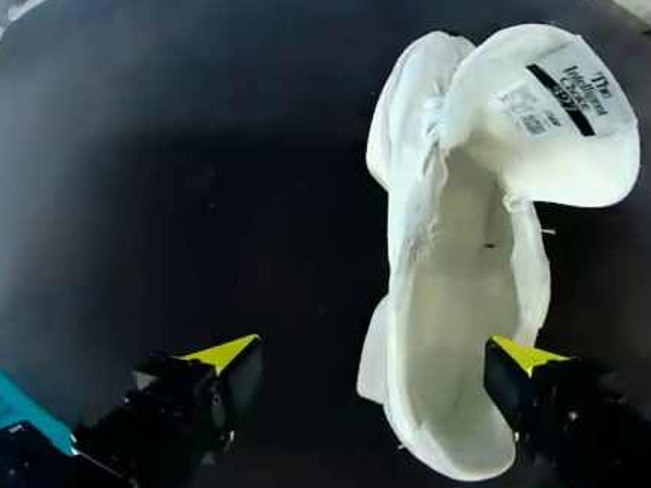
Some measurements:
Query: What's the camera's distance to the spot at (322,222)? Tell me briefly.
Result: Somewhere near 9.2 inches.
Query: Tell me the distance from the viewpoint to the spot at (284,5). Tell me briefly.
Result: 9.8 inches.
Query: Find the distance between the spot at (168,292) and the spot at (222,18). Tell me briefly.
Result: Straight line: 10.3 inches.
Query: From this vantage point, how far off is the spot at (222,18)? Tell me briefly.
Result: I'd estimate 9.9 inches.
Query: What's the range from the camera to the spot at (316,481)? Tell me briefly.
Result: Its depth is about 8.7 inches.
Query: Depth of the spot at (320,339) from the viewer? Tell me briefly.
Result: The camera is 9.0 inches from the spot at (320,339).
Query: From this vantage point, how far off is the spot at (168,292)? Tell me briefly.
Result: Roughly 9.4 inches from the viewpoint.
Query: Say the depth of the spot at (617,340). Tell me briefly.
Result: Roughly 8.1 inches.
